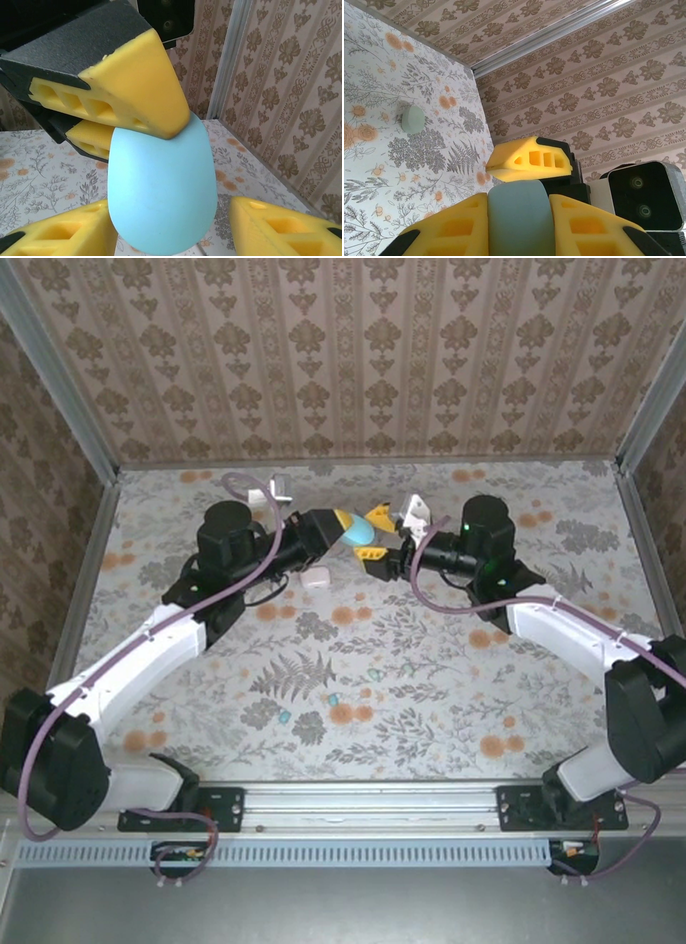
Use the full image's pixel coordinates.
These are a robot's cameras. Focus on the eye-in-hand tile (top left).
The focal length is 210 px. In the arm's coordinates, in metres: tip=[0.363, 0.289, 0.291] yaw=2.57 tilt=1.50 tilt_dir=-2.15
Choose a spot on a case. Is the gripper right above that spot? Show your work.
Case: at (160, 192)
Going straight down, the gripper lands at: (175, 207)
Gap right in the picture: about -0.008 m
Gap up in the picture: about -0.013 m (measured in the arm's xy plane; from this camera angle, the point appears above the landing spot)
Picture right, in the arm's axes = (cos(yaw), sin(yaw)) = (cos(2.57), sin(2.57)) = (-0.841, 0.541)
Picture up, in the arm's axes = (-sin(yaw), cos(yaw)) = (-0.541, -0.841)
Move = gap right * picture right + gap up * picture up = -0.008 * (-0.841, 0.541) + (-0.013) * (-0.541, -0.841) = (0.014, 0.007) m
Target = tip + move = (0.363, 0.289) + (0.014, 0.007) = (0.377, 0.296) m
Length of the move = sqrt(0.014^2 + 0.007^2) = 0.016 m
Lined up (within 0.02 m)? 0.016 < 0.02, so yes
